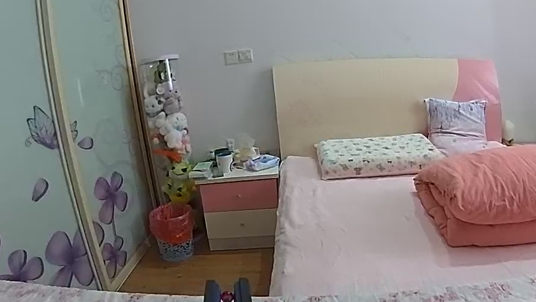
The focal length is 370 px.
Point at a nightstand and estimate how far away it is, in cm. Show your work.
Position in the image: (239, 205)
Edge pixels: (237, 169), (241, 248)
Span in the image = sqrt((241 - 237)^2 + (248 - 169)^2) = 79 px
True span: about 46.9 cm
Distance from the camera = focal length * true span / span in the image = 370 * 46.9 / 79 = 219.7 cm
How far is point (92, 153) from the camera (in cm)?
179.3
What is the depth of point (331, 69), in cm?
203.7
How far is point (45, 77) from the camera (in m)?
1.452
